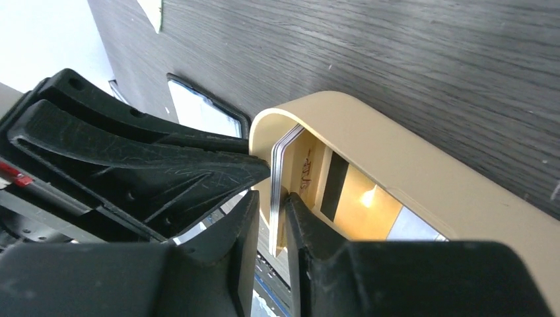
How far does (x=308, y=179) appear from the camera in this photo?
0.16 meters

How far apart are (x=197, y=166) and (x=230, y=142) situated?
0.093 feet

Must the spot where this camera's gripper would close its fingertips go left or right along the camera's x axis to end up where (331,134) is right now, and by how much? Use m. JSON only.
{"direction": "right", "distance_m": 0.025}

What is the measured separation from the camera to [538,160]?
0.10m

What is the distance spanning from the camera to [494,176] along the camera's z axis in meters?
0.11

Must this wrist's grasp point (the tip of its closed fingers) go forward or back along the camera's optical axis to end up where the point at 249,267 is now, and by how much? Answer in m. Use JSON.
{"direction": "back", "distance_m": 0.032}

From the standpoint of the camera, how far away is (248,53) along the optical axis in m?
0.21

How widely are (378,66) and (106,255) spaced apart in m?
0.13

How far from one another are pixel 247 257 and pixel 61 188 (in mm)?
94

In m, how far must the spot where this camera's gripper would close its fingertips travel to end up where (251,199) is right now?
0.02

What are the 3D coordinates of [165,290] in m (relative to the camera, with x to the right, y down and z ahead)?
(-0.016, 0.018, 0.040)

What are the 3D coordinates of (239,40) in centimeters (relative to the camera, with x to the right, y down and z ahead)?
(-2.7, -8.9, 20.8)

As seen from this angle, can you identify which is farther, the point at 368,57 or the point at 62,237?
the point at 62,237

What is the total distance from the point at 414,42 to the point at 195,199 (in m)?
0.14

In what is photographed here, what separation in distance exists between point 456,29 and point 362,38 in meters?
0.04

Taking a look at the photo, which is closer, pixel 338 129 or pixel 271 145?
pixel 338 129

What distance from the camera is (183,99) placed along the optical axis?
319 millimetres

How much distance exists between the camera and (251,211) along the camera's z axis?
0.12 m

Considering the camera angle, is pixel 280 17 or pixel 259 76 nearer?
pixel 280 17

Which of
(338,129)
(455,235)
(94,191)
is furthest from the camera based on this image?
(94,191)

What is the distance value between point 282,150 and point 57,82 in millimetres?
116

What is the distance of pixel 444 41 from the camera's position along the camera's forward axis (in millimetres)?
105

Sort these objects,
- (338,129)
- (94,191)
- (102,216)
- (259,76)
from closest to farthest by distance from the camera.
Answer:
1. (338,129)
2. (94,191)
3. (102,216)
4. (259,76)

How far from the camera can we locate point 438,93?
11.5 cm

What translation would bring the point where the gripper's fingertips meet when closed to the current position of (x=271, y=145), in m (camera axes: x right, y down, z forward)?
(0.000, -0.028, 0.016)

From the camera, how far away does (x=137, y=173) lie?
0.15 metres

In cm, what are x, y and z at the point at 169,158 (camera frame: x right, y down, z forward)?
(-5.6, -0.2, 14.9)
